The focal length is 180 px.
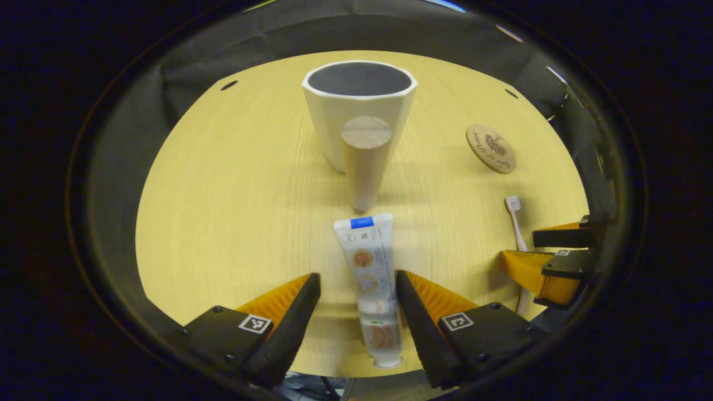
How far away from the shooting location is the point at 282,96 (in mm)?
240

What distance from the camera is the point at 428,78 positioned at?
0.266 metres

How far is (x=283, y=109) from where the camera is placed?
224 millimetres

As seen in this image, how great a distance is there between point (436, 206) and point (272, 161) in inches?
7.70

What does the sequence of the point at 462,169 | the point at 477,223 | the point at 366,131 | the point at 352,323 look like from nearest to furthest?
the point at 366,131, the point at 352,323, the point at 477,223, the point at 462,169

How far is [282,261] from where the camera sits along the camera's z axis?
150 mm

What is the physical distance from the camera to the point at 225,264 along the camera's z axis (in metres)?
0.146

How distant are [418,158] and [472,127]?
13.1cm

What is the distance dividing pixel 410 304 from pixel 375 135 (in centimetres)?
12.1

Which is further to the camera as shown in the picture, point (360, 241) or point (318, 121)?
point (360, 241)

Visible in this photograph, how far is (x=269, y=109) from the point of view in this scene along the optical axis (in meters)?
0.227

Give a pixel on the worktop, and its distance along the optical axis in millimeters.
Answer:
[223, 195], 175 millimeters

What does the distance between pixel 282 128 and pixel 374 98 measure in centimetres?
17.1

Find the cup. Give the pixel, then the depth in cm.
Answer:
(359, 106), 9.2 cm

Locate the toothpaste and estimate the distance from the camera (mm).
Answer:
[370,278], 139 mm

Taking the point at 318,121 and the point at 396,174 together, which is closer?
the point at 318,121

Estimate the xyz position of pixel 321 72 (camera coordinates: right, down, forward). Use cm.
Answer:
(-2.8, -11.6, 10.0)

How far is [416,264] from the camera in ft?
0.497

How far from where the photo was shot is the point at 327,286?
0.469 feet

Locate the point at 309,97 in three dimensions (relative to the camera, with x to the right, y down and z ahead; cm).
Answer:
(-3.1, -8.0, 9.5)
